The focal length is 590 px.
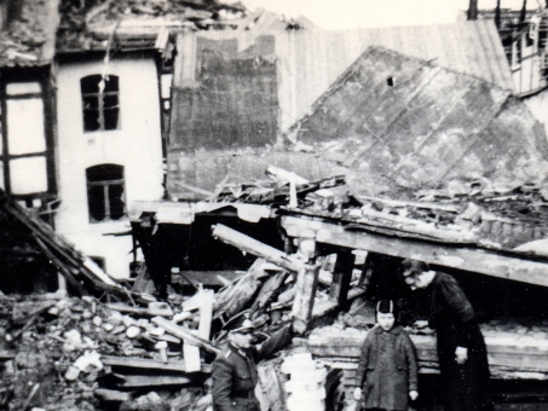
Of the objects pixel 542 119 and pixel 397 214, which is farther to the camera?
pixel 542 119

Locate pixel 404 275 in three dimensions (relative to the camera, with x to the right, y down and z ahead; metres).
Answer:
(1.35, 0.72, 6.17)

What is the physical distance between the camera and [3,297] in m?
11.8

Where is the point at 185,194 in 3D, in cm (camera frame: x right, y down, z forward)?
(-184, -24, 1212)

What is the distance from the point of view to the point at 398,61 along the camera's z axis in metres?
13.5

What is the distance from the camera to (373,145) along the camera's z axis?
12.4m

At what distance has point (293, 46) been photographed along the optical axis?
14720 mm

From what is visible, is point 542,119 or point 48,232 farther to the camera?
point 542,119

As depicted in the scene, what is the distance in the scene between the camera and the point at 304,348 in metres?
7.91

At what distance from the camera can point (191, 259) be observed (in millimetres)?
12357

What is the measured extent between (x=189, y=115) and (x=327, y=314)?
7085 mm

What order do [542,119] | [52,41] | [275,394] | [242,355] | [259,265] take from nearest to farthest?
[242,355] < [275,394] < [259,265] < [52,41] < [542,119]

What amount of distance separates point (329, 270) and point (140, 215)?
3.35m

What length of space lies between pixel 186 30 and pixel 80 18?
3.82 metres

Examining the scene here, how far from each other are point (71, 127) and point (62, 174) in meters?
1.52

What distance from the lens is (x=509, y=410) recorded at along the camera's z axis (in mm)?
6515

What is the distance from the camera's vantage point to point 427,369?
6504 millimetres

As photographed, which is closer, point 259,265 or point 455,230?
point 455,230

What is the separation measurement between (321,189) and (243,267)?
3.12 meters

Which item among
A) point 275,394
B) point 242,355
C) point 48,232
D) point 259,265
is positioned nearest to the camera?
point 242,355

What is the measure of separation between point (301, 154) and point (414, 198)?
317cm

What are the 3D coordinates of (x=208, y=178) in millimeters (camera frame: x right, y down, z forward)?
(-1390, -576, 12400)

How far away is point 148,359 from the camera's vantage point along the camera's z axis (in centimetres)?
982
